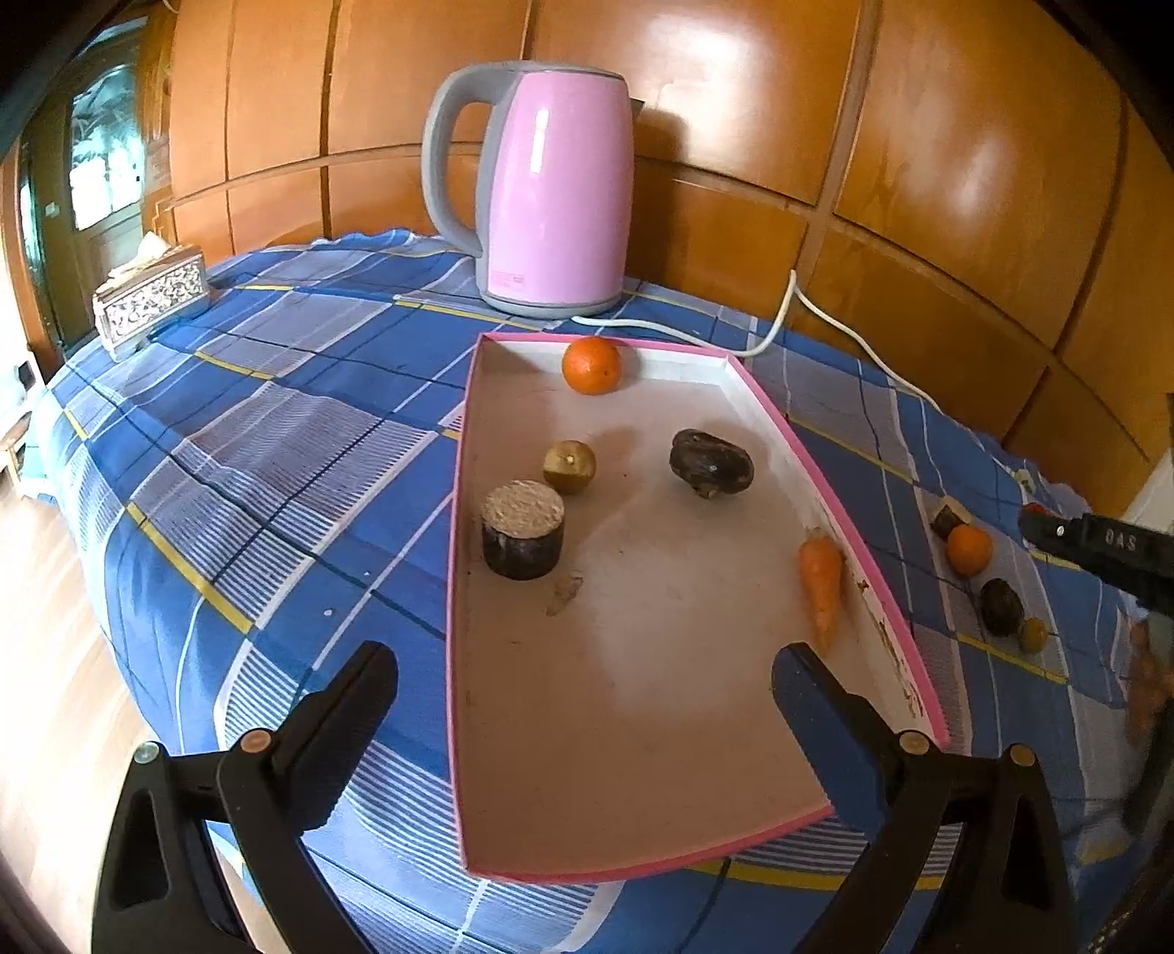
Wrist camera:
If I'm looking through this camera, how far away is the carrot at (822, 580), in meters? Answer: Approximately 0.194 m.
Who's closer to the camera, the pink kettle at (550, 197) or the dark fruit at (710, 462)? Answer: Looks like the dark fruit.
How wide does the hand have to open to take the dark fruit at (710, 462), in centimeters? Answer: Maybe 4.6 cm.
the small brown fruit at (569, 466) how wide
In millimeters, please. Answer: 26 mm or so.
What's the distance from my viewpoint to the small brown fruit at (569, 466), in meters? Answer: 0.214 m or so.
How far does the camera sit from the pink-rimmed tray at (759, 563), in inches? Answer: Depth: 8.4 in.
